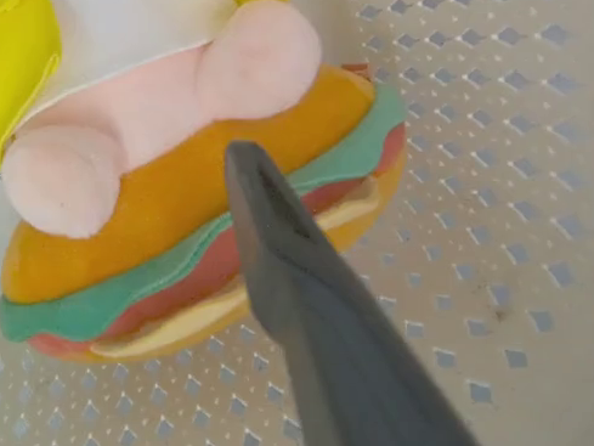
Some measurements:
Query: Quick sanity check: the plush toy at (148, 105) more than 90 millimeters out from the camera? Yes or no?
Result: yes
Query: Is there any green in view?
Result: Yes, a wavy green layer.
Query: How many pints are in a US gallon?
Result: 8 pints
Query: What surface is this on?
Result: A pale surface with diamond-shaped holes.
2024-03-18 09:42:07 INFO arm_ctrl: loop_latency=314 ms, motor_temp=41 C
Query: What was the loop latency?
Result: The loop latency was 314 ms.
Query: Say the depth of pixel (571, 9). In mm, please.
Result: about 157 millimeters
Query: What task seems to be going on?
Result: Reaching for a soft toy, perhaps to pick it up.
